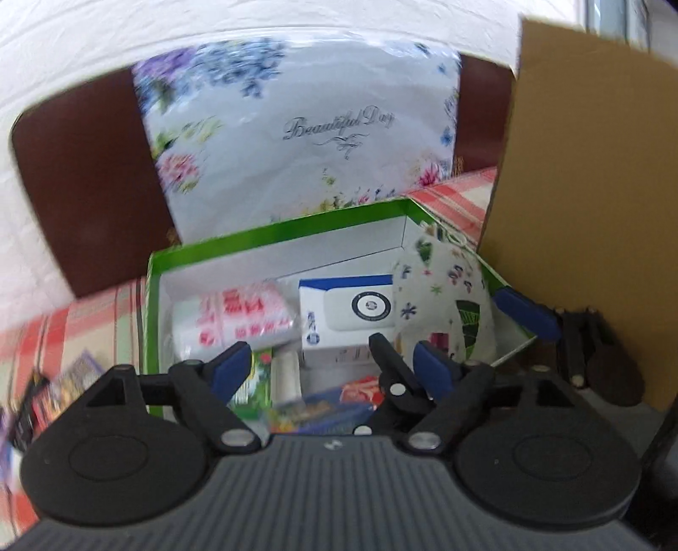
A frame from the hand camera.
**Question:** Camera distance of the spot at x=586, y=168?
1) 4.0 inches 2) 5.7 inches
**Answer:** 2

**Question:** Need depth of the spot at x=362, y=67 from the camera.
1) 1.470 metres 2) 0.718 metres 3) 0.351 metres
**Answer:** 3

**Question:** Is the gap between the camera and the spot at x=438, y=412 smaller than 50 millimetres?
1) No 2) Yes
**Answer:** 1

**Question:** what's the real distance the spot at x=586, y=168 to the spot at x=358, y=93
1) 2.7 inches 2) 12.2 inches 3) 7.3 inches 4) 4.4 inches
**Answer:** 2

